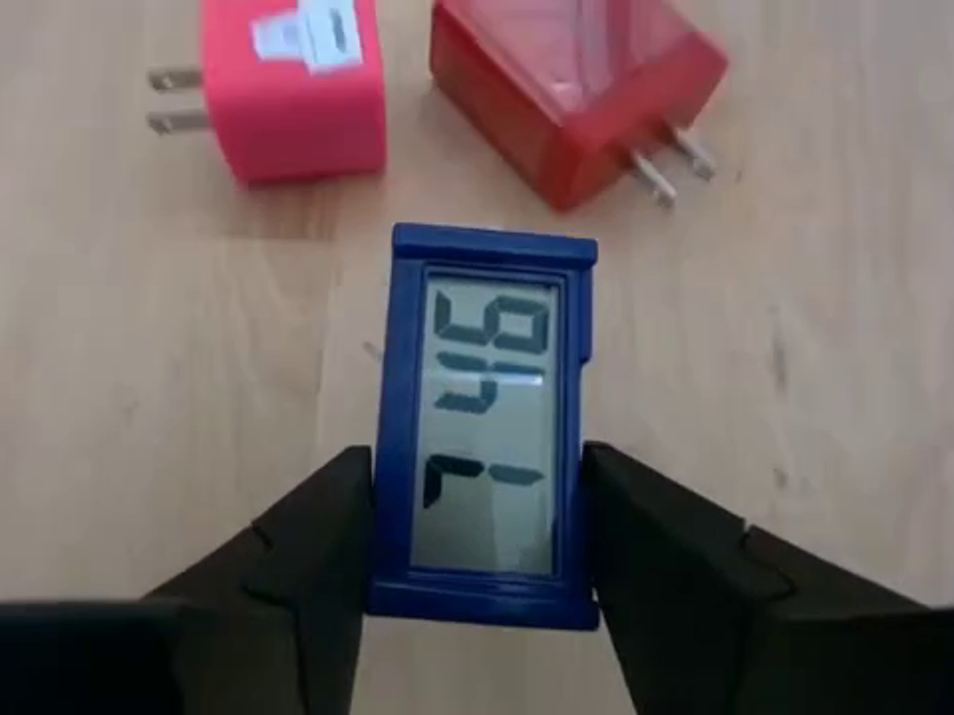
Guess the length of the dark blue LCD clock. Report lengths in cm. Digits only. 6.1
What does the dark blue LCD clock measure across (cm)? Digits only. 3.1
